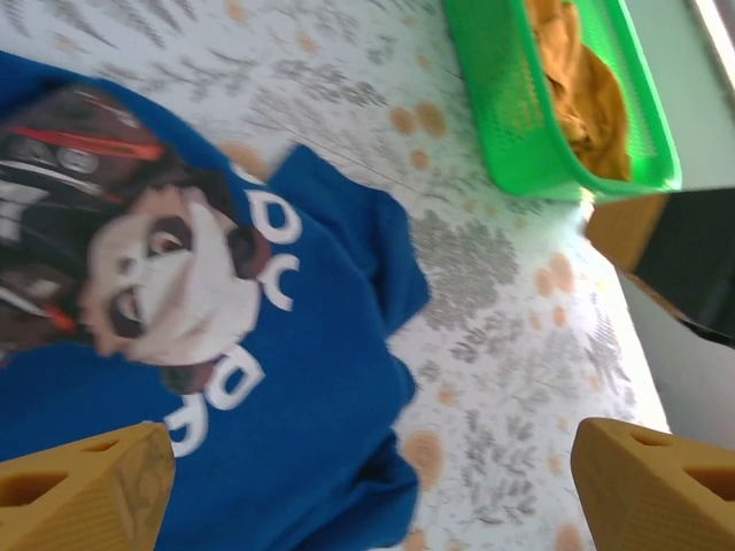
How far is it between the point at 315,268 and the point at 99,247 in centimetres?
10.2

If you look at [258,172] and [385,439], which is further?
[258,172]

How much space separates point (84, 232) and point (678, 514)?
20.0 centimetres

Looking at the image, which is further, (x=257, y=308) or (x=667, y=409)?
(x=667, y=409)

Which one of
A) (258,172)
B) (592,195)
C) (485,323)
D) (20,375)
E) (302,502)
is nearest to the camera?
(20,375)

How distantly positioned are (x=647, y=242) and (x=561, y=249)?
1.101 feet

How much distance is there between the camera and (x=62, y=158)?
0.181m

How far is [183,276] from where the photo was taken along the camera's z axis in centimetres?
19.9

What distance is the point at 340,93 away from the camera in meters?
0.373

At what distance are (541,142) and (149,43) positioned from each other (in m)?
0.310

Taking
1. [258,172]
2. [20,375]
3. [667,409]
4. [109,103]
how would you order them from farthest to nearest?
[667,409] > [258,172] > [109,103] > [20,375]

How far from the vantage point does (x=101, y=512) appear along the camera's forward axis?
0.071 m

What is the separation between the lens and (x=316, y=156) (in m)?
0.331

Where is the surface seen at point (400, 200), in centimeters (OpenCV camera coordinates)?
(3.2, -6.3, 37.9)

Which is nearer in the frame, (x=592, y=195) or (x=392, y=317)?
(x=392, y=317)

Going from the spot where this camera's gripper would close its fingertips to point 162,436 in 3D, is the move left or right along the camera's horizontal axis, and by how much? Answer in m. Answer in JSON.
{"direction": "left", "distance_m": 0.043}

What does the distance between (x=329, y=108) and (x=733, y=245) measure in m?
0.281

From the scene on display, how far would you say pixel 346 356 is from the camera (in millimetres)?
252

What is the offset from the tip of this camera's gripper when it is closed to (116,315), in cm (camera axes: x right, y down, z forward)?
(-10.3, -1.9, 9.0)

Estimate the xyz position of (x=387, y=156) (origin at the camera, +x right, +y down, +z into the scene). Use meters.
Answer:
(0.021, -0.101, 0.385)

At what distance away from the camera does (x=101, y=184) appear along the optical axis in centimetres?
18.6

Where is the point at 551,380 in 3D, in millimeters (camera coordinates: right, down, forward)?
(182, 101, 433)

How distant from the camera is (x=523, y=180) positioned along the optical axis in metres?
0.437

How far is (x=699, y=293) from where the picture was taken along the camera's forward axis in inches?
7.04

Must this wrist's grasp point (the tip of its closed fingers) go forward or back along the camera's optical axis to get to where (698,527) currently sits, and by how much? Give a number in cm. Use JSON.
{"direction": "back", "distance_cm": 3.4}

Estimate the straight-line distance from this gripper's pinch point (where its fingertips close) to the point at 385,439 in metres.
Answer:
0.183

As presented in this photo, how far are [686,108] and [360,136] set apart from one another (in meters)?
0.498
